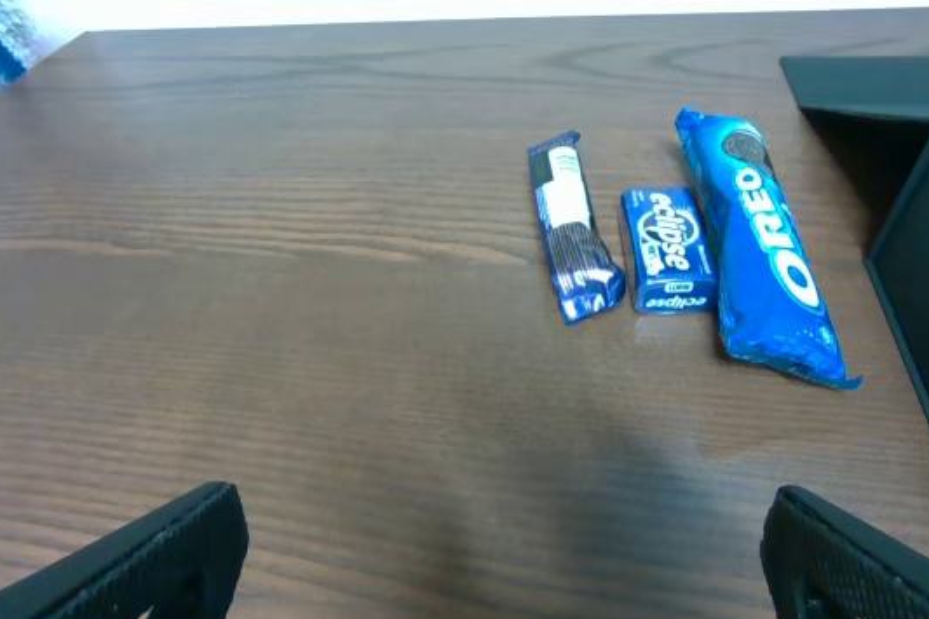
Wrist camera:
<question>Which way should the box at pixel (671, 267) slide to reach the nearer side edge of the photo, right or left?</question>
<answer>right</answer>
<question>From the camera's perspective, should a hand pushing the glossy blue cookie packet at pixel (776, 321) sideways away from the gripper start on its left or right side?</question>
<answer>left</answer>
